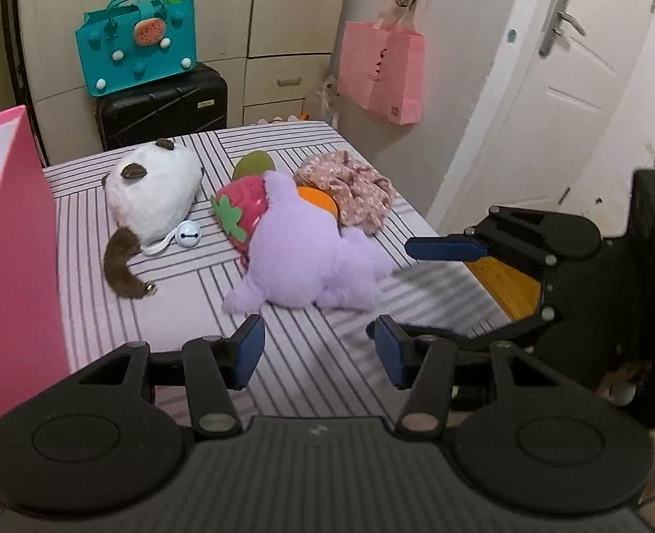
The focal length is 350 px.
[request] The strawberry plush at (241, 203) — depth? I need it in mm. Number only.
[reply] 249
[request] Is the pink box at (19, 252) located more distant from the camera compared to the purple plush at (308, 261)? Answer yes or no.
[reply] No.
[request] What's the depth of the point at (255, 349) in this frame? I need it in mm. Number only.
[reply] 134
[request] Please give distance of the purple plush at (308, 261) from the strawberry plush at (241, 203). I need it in mm. Number only.
[reply] 71
